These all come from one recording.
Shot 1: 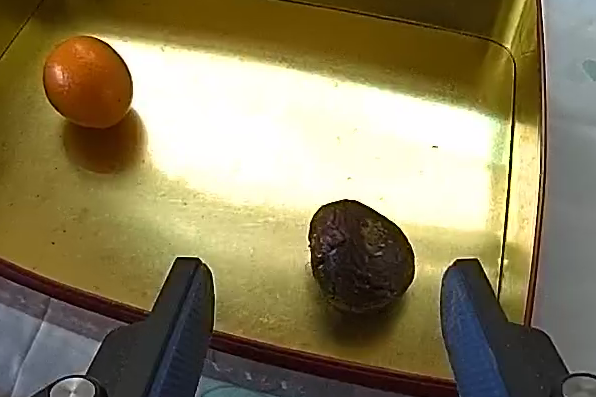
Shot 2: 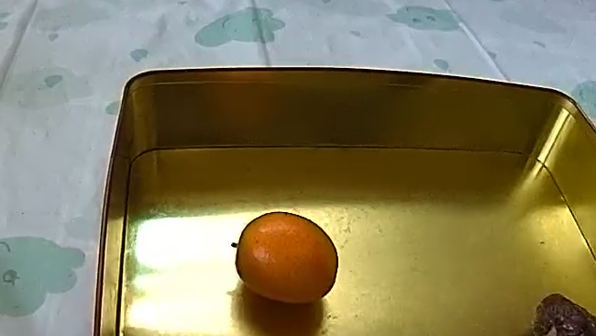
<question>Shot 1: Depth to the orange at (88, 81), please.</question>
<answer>about 22 centimeters</answer>
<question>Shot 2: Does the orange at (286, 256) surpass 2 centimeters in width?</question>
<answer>yep</answer>
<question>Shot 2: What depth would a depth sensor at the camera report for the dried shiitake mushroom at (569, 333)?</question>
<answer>about 19 centimeters</answer>
